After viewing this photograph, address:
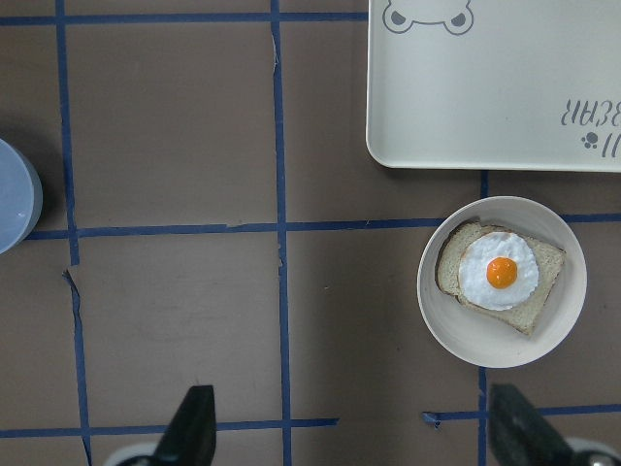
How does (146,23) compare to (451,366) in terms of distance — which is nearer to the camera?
(146,23)

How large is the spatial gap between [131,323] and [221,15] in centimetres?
37.0

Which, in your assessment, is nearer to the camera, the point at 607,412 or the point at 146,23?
the point at 146,23

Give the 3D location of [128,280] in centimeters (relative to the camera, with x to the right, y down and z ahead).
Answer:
(-21.5, 5.3, 52.5)

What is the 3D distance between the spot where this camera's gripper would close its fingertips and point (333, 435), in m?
0.43

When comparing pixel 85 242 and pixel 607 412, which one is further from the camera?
pixel 607 412

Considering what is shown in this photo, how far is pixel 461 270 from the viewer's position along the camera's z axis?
0.52 m

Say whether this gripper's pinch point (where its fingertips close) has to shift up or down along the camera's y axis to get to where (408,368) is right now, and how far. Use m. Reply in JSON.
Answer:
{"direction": "down", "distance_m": 0.104}

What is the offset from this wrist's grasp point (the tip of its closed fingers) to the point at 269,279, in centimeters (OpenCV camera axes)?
(-6.4, -0.5, 37.1)

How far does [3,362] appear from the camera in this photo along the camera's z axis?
1.725 feet

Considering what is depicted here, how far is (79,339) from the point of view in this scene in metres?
0.53

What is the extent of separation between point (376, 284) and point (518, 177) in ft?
0.69

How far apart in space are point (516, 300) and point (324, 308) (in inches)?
8.71

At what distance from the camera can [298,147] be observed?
52.2cm

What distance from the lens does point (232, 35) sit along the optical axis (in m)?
0.51

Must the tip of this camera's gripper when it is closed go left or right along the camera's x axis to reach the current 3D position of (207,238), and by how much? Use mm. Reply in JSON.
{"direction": "left", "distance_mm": 136}

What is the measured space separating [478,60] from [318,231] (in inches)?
10.68

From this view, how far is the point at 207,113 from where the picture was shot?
1.691 ft

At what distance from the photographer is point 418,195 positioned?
0.53 metres

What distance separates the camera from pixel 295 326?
53.6 centimetres

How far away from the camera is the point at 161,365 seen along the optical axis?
533mm

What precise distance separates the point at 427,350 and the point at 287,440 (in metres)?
0.20

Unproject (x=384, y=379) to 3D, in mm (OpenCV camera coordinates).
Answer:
(87, 174, 544)

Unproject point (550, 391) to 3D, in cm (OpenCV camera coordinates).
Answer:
(29.3, 19.3, 55.4)

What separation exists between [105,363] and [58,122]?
0.28m
